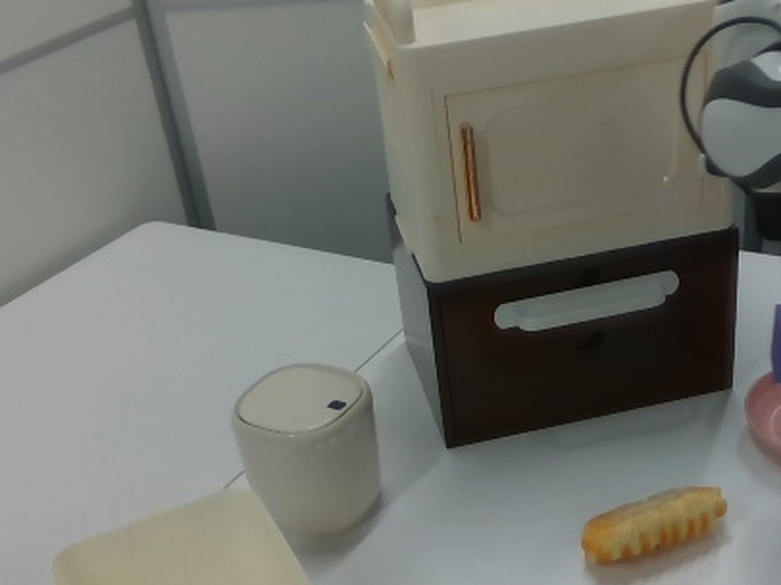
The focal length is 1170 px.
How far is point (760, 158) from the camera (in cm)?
92.3
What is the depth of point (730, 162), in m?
0.947
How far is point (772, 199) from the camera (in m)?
1.089
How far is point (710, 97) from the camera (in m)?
0.944
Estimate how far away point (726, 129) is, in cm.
93.0
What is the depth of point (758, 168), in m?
0.933
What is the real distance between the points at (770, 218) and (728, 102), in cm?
20.4
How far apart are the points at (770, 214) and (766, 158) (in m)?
0.183
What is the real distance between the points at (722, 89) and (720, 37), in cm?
11.6
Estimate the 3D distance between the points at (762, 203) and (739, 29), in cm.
16.9
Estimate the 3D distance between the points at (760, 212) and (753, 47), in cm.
16.6
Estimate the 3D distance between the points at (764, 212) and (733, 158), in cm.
17.5
